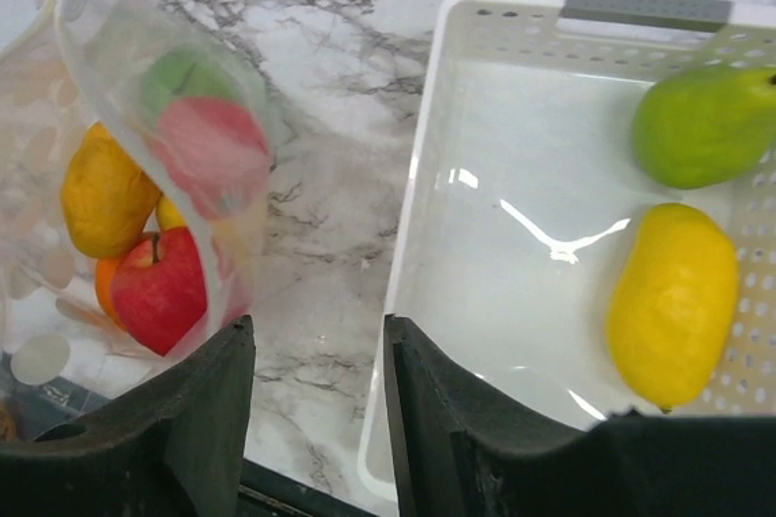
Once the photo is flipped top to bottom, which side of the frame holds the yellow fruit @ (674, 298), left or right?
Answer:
right
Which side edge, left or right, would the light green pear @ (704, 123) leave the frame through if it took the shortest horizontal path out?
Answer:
right
